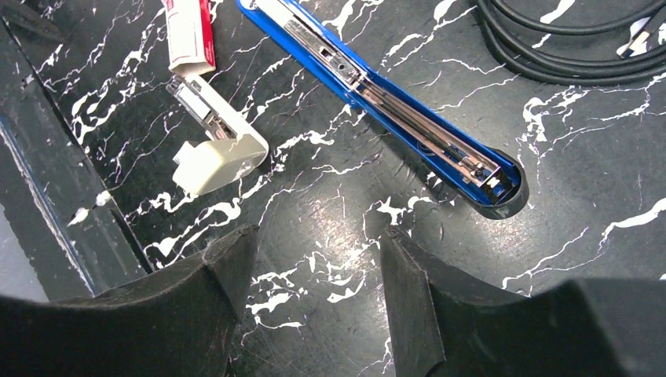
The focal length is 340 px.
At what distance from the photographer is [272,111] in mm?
291

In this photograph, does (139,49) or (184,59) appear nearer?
(184,59)

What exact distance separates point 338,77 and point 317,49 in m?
0.029

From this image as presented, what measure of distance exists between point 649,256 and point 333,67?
0.808ft

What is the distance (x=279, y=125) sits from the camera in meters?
0.289

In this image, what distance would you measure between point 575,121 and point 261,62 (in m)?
0.245

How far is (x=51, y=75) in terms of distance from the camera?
0.358m

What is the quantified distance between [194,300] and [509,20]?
270mm

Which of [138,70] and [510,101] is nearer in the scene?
[510,101]

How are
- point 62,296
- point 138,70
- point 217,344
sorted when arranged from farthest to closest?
1. point 62,296
2. point 138,70
3. point 217,344

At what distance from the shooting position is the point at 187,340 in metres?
0.079

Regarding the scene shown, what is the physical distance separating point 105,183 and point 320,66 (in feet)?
0.804

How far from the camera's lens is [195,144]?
0.311 meters

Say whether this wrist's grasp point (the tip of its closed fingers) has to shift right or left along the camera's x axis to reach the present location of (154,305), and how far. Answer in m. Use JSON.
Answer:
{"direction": "left", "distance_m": 0.027}

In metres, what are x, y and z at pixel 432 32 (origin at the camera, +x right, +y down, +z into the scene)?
(0.075, -0.121, 0.256)

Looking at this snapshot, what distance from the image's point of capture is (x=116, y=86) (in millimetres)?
335

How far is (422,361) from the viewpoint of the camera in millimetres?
81

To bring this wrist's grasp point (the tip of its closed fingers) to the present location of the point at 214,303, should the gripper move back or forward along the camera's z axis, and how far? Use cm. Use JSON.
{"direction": "back", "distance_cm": 5.3}

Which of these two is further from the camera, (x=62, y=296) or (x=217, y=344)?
(x=62, y=296)

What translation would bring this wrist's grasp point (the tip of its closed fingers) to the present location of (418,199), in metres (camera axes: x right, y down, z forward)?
(0.072, -0.012, 0.109)

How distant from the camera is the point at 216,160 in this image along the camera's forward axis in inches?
7.10

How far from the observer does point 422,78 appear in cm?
25.8

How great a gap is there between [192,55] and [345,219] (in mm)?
188

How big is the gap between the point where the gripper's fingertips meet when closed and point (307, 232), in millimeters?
134

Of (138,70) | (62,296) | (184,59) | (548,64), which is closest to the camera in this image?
(548,64)

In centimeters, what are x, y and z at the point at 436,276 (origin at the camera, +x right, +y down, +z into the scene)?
(2.6, 2.1, 8.6)

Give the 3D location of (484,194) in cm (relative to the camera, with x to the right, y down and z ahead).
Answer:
(7.0, 0.1, 15.7)
